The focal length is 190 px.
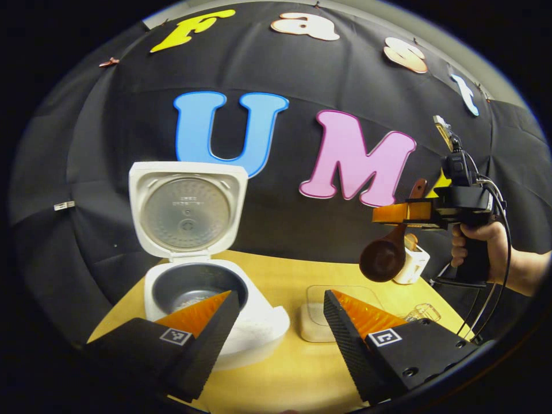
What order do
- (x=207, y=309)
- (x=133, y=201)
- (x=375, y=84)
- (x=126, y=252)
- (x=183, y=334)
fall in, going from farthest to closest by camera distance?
(x=126, y=252) → (x=375, y=84) → (x=133, y=201) → (x=207, y=309) → (x=183, y=334)

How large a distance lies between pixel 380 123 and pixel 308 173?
29.4 cm

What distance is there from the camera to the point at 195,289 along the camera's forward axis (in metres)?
0.391

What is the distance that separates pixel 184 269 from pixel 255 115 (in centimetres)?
47.5

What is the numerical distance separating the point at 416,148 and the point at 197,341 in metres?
0.719

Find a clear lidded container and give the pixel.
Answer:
(317, 313)

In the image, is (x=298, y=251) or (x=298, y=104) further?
(x=298, y=251)

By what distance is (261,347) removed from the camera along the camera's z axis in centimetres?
18.2

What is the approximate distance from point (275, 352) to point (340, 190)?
1.786 feet

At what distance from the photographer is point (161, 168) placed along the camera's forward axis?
269 millimetres

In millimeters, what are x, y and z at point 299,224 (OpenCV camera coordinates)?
(79, 68, 622)

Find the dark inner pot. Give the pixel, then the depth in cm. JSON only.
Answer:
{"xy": [191, 284], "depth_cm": 38.5}

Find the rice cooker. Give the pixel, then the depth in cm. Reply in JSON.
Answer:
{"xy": [253, 330], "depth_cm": 20.5}

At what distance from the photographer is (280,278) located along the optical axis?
1.954ft

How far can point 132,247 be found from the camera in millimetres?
597

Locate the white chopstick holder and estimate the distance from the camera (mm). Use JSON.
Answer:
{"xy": [412, 261], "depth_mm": 538}

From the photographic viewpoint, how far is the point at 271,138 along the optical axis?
475mm

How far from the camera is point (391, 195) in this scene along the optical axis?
21.73 inches

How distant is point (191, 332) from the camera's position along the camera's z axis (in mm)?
72

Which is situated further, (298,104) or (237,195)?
(298,104)

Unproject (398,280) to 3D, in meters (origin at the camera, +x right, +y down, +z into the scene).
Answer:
(0.507, 0.343, 0.589)

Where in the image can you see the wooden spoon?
(383, 259)

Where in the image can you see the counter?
[283,374]
